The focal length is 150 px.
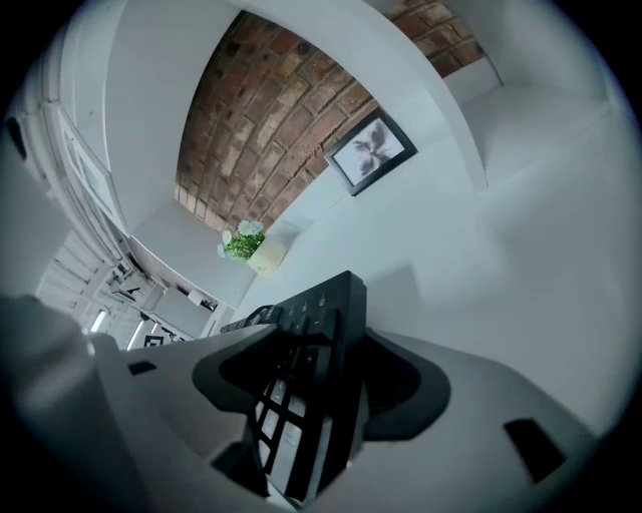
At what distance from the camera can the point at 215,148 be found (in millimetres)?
386

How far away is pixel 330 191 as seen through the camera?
36.2cm

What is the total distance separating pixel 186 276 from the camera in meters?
0.441

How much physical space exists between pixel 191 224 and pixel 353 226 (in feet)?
2.146

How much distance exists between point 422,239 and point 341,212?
0.685ft

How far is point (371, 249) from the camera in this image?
18.2 cm

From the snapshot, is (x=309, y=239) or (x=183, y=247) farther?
(x=183, y=247)

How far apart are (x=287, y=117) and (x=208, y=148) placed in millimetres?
308

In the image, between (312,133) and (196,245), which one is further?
(196,245)

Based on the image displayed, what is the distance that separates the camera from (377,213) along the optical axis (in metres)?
0.216

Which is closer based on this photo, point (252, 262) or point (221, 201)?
point (252, 262)

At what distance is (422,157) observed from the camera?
0.200 metres

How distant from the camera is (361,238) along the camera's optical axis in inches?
8.37

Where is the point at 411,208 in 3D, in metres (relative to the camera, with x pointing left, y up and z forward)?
(-0.113, 0.056, 0.166)

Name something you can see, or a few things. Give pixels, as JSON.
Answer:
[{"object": "keyboard", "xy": [301, 392]}]

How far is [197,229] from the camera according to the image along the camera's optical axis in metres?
0.528

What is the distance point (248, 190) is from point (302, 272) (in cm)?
40.0

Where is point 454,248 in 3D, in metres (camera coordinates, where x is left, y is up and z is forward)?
(-0.109, 0.004, 0.099)
